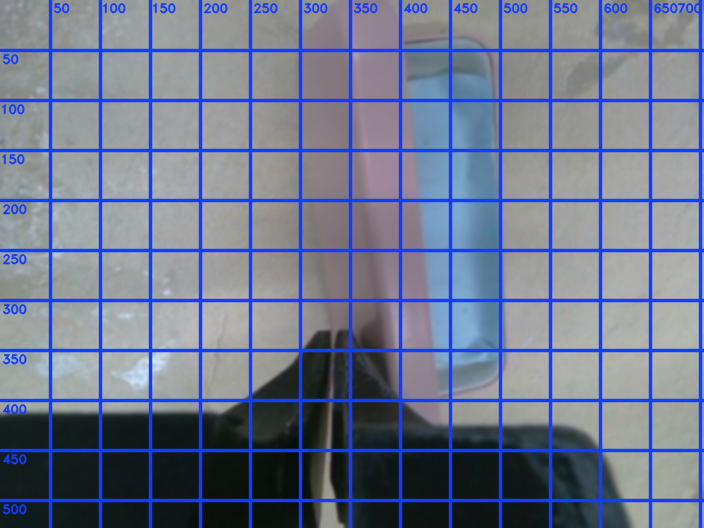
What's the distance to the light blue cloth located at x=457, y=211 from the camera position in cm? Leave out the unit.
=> 19.6
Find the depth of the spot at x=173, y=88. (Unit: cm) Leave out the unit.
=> 16.8
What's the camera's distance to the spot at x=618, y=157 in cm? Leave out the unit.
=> 21.2
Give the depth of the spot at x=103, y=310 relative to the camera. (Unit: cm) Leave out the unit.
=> 18.5
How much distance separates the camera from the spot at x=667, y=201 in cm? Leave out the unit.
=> 22.4
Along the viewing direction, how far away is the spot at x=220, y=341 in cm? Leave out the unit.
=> 19.8
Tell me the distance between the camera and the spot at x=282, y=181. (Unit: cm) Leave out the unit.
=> 18.5
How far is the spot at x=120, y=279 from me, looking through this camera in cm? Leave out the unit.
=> 18.2
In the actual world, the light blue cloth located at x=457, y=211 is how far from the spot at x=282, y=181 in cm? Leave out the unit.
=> 8.0
